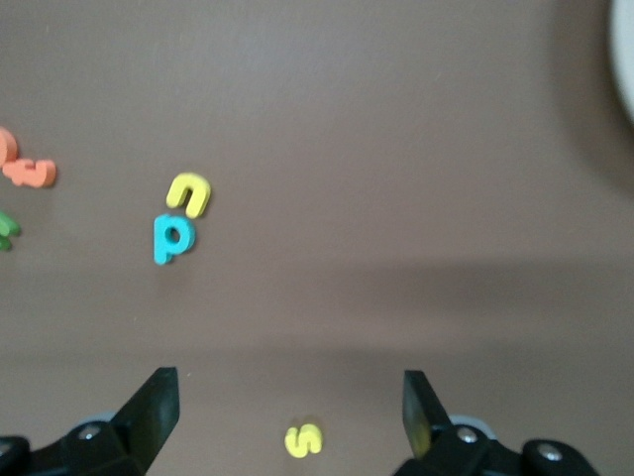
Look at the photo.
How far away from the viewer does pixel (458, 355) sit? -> 25.0 cm.
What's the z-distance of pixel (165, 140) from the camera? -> 24.4 cm.
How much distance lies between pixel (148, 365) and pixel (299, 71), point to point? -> 22.7 cm.
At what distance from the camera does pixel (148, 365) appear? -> 27.7 cm.
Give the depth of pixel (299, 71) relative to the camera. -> 22.7 cm.
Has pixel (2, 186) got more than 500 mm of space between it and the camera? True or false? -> False.
